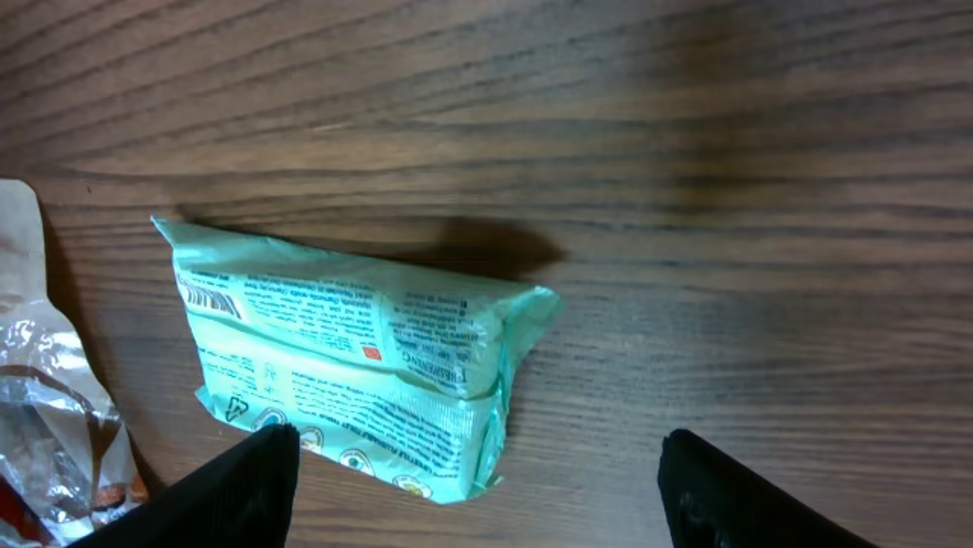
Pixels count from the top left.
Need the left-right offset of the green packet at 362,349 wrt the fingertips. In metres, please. 0.034 m left
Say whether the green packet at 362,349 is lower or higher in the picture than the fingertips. Higher
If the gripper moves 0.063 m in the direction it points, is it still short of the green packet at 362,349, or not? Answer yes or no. No
